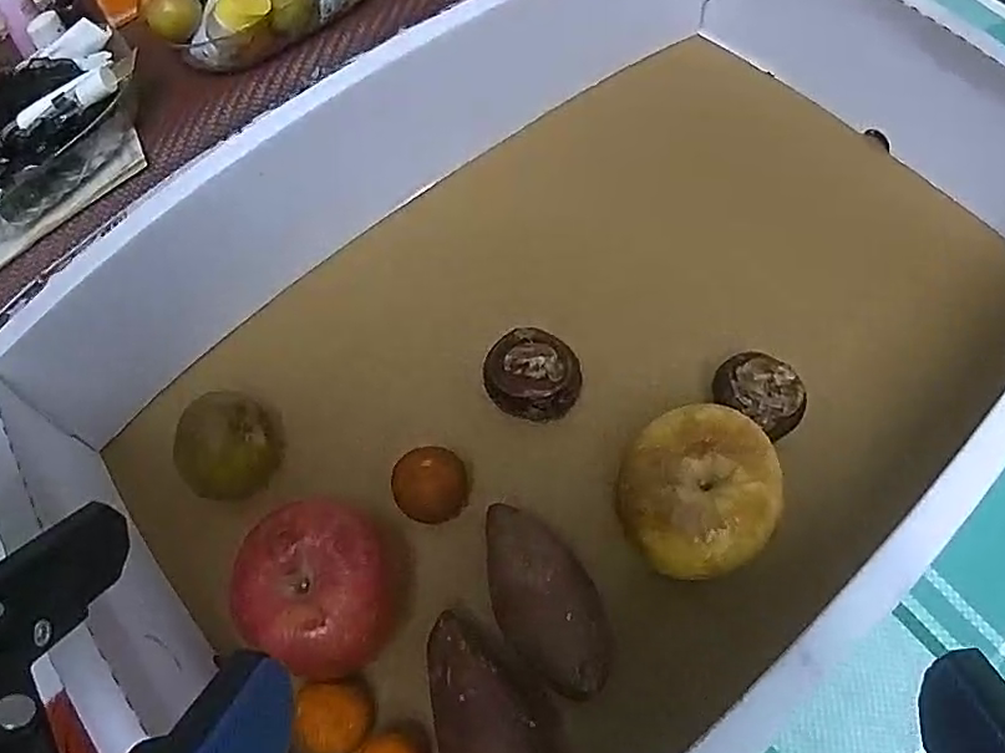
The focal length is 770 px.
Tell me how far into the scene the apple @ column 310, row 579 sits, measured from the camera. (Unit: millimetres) 258
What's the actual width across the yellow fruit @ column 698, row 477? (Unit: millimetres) 62
